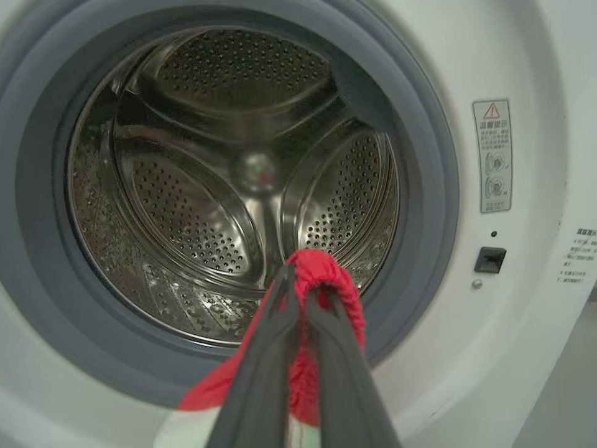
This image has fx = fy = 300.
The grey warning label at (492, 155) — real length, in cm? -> Somewhere around 7.9 cm.
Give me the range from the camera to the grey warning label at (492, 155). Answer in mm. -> It's 204 mm away.
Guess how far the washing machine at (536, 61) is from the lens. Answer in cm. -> I'd estimate 17.8 cm.
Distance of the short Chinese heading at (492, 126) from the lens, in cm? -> It's about 19.7 cm away.
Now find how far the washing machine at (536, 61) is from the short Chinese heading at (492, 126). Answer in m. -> They're about 0.043 m apart.
